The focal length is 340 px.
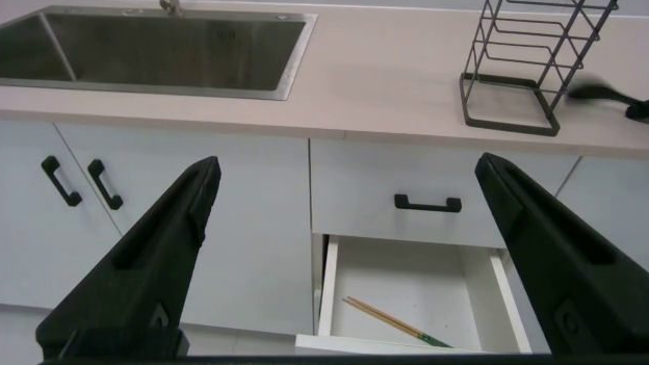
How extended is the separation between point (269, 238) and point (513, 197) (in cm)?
55.5

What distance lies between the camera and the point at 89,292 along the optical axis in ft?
0.237

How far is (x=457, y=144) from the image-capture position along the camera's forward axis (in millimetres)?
443

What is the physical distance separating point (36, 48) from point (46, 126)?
0.494 meters

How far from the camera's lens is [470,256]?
0.713 metres

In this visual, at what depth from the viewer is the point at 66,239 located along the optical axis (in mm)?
701

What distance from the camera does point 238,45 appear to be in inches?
33.06

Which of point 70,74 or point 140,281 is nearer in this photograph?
point 140,281

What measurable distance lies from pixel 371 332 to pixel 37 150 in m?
0.658

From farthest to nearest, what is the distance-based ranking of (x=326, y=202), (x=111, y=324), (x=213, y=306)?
(x=213, y=306), (x=326, y=202), (x=111, y=324)

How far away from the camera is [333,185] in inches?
20.89

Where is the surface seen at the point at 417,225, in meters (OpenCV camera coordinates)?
(0.157, 0.072, 0.576)

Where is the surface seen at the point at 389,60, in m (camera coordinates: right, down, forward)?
(0.119, -0.224, 0.629)

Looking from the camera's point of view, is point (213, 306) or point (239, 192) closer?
point (239, 192)

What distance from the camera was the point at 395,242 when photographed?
809mm

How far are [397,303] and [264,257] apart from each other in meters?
0.291

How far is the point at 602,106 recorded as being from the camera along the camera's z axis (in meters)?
0.505

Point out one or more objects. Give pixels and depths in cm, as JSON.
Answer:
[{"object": "spoon", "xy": [604, 92], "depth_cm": 51.5}, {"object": "open drawer", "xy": [412, 282], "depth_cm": 73.6}]
